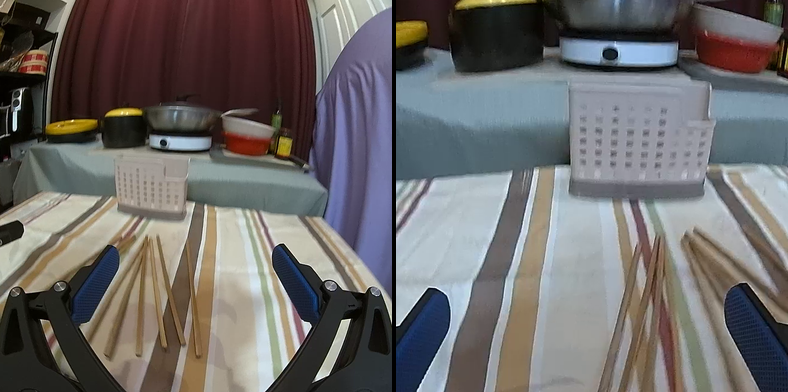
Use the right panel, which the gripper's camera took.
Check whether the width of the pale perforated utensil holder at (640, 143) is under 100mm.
no
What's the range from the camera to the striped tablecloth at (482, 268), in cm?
approximately 32cm
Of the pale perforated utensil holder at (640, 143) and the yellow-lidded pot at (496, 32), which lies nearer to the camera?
the pale perforated utensil holder
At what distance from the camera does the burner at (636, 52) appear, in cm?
approximately 58cm
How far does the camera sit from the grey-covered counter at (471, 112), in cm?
approximately 56cm
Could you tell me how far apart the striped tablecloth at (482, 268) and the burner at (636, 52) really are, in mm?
approximately 468mm
